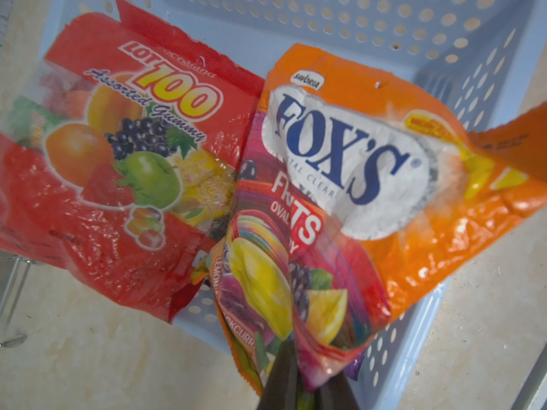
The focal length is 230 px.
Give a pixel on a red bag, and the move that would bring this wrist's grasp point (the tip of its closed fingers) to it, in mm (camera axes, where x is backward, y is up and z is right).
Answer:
(88, 159), offset (-57, 80, -117)

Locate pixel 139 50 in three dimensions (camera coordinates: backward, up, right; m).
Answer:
(-0.160, 0.090, -0.082)

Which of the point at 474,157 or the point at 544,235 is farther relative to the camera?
the point at 544,235

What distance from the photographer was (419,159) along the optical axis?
0.057 meters

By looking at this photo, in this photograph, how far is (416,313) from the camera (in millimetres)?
118

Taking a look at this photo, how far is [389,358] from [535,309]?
0.148 m

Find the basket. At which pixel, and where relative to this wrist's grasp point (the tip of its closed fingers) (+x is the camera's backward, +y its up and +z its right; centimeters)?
(425, 35), offset (-6.8, 17.0, 9.9)

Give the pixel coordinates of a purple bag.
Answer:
(282, 277)

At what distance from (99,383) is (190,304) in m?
0.219

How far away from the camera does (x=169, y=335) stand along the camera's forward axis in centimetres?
26.1

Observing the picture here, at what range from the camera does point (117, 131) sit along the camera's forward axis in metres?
0.148

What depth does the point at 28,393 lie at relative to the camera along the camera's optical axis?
0.322m

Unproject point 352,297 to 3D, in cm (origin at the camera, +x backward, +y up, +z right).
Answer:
(-5.8, -2.3, 2.1)

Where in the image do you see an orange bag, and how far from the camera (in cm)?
(425, 231), 5.1 cm

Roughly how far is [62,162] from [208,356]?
205 millimetres

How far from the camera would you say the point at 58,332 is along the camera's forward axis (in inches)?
12.16

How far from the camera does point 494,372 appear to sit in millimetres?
165

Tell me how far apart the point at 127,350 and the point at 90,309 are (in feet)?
0.215

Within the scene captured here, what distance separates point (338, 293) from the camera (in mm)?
61

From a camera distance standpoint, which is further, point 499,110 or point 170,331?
point 170,331

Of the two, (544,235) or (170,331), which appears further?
(170,331)
